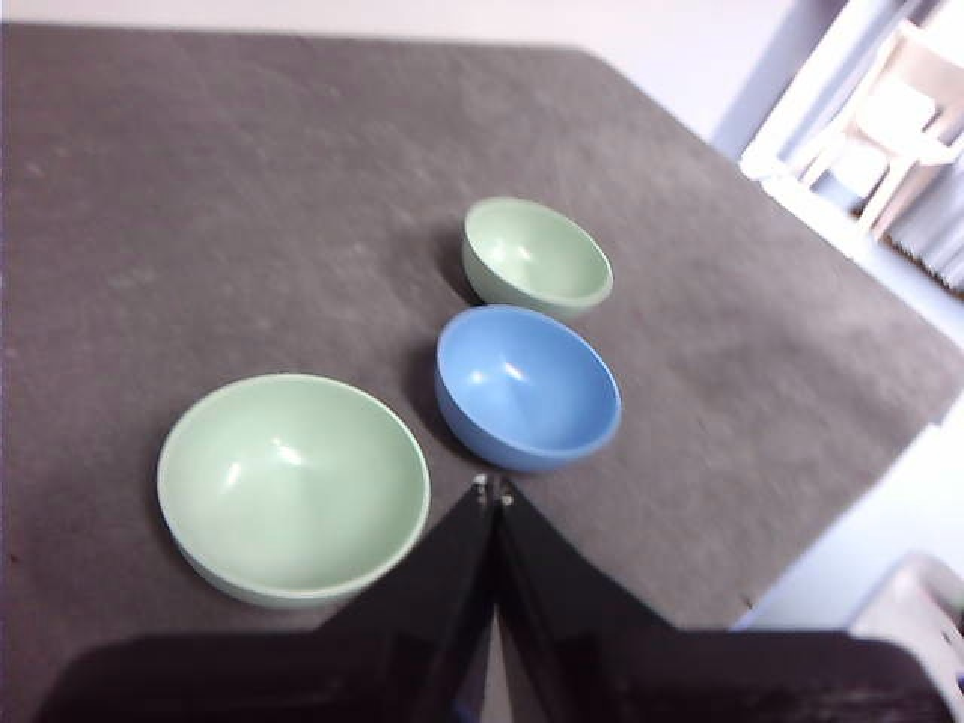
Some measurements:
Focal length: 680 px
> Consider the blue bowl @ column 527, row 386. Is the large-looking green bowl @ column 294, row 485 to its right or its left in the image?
Left
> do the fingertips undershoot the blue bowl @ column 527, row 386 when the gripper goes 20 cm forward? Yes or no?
Yes
